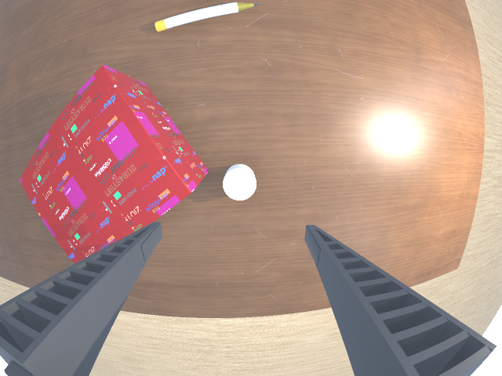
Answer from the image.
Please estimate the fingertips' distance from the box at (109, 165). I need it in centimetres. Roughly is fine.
11

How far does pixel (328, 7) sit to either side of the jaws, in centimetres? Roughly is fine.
right by 11

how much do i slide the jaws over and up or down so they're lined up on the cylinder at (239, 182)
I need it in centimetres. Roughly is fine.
right by 0 and up by 1

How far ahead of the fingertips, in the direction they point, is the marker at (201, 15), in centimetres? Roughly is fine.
12

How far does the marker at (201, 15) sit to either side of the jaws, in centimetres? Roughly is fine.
left by 4

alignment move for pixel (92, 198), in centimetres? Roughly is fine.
left by 13 and up by 1

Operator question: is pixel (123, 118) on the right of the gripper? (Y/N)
N

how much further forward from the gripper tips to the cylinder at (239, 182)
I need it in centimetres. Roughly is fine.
10

